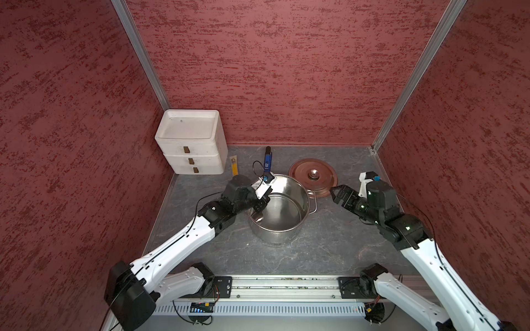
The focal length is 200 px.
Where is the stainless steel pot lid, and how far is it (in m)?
(318, 175), 1.069 m
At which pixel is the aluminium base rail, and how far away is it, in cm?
(245, 288), 76.7 cm
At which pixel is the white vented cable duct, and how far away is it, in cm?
(173, 308), 71.0 cm
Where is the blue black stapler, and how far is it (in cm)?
(268, 154), 113.6 cm
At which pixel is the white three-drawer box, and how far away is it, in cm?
(191, 141), 91.4 cm
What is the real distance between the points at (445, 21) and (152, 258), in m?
1.208
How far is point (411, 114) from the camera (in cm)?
96.5
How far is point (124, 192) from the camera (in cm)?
76.2
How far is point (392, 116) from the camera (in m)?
1.072
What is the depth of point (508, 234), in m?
0.570
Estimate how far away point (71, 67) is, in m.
0.562
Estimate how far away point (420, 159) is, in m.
0.901
